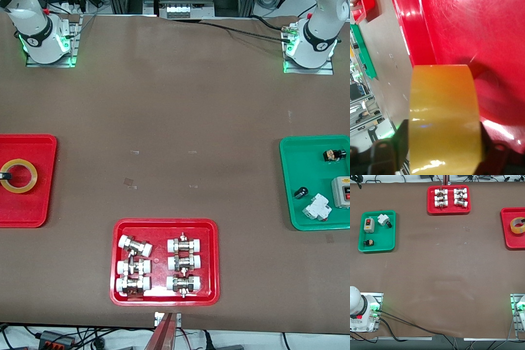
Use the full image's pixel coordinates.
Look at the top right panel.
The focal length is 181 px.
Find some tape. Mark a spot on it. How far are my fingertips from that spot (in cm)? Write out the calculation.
Where the fingertips would meet: at (444, 129), depth ≈ 16.4 cm
Tape: at (444, 110), depth ≈ 12.0 cm
Ahead = object depth − fingertip depth = 12.0 − 16.4 = -4.4 cm
Right of the fingertips ≈ 0.3 cm
Down from the fingertips ≈ -2.9 cm
Straight-line distance = √(ahead² + right² + down²) = √((-4.4)² + 0.3² + (-2.9)²) = 5.3 cm
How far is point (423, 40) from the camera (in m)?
0.25
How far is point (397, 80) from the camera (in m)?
0.55
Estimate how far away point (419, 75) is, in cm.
13.7
